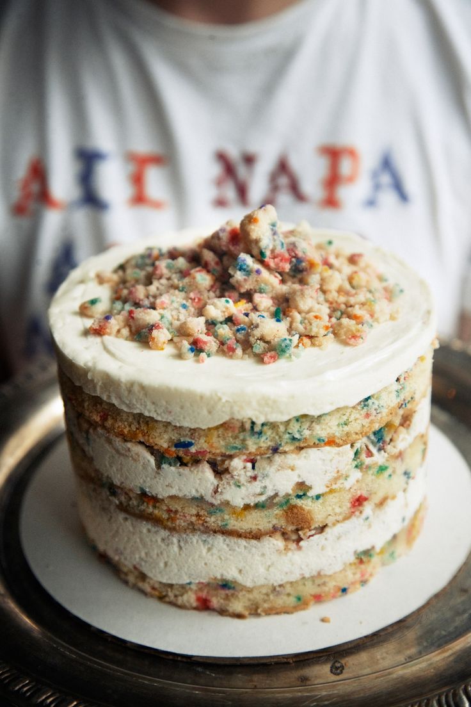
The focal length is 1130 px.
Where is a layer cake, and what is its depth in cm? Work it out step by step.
Pixel: (247, 412)
Opposite edges: (211, 233), (287, 609)
Apparent size = √((287 - 211)² + (609 - 233)²) = 384 px
Actual size ≈ 15.6 cm
Depth = focal length · actual size / apparent size = 1130 · 15.6 / 384 = 45.9 cm
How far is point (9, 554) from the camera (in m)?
0.500
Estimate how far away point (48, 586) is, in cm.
48.2
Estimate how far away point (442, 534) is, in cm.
49.9
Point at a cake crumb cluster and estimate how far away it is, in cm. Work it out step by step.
Pixel: (244, 294)
Opposite edges: (80, 306), (399, 289)
Apparent size = √((399 - 80)² + (306 - 289)²) = 319 px
Actual size ≈ 13.3 cm
Depth = focal length · actual size / apparent size = 1130 · 13.3 / 319 = 47.1 cm
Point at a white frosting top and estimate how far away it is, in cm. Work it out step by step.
Pixel: (230, 376)
Opposite edges: (61, 356), (428, 345)
Apparent size = √((428 - 61)² + (356 - 345)²) = 367 px
Actual size ≈ 14.4 cm
Depth = focal length · actual size / apparent size = 1130 · 14.4 / 367 = 44.3 cm
